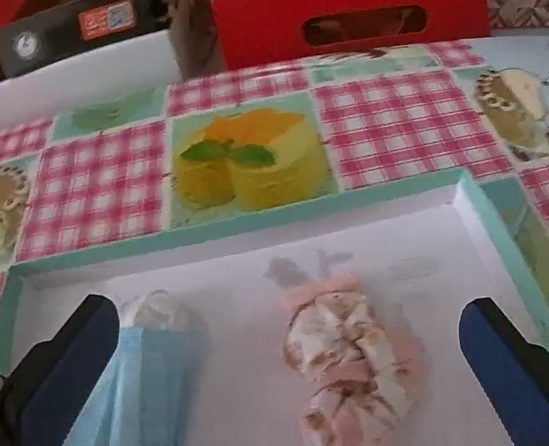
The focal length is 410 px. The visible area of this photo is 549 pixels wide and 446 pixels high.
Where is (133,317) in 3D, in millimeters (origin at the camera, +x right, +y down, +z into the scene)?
(-73, 50, 201)

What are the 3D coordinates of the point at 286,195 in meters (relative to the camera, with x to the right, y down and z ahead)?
(0.008, -0.018, 0.267)

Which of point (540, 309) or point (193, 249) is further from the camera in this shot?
point (193, 249)

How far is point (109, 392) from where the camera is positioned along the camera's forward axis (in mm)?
180

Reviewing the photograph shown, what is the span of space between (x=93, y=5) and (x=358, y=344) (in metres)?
0.386

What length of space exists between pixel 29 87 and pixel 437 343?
17.51 inches

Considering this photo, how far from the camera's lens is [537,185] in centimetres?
24.0

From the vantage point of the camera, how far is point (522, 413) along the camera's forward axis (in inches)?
2.74

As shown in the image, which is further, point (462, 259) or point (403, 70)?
point (403, 70)

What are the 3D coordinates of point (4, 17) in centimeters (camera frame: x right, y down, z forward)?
(-33.1, -23.6, 36.8)

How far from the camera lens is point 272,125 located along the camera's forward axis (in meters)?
0.304

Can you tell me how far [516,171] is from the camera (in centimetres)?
24.9

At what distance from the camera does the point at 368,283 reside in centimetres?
21.9

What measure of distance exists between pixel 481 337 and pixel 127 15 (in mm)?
409

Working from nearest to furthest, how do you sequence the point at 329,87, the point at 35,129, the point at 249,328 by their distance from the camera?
the point at 249,328 → the point at 329,87 → the point at 35,129

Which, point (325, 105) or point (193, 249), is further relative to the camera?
point (325, 105)

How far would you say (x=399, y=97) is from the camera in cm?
30.5

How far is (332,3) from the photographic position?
0.391 metres

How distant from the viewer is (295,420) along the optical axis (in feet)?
0.598

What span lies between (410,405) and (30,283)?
9.14 inches

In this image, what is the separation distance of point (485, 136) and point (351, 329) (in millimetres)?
187

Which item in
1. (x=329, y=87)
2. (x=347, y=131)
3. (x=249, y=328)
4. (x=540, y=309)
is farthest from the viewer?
(x=329, y=87)

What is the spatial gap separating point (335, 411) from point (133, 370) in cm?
9.1
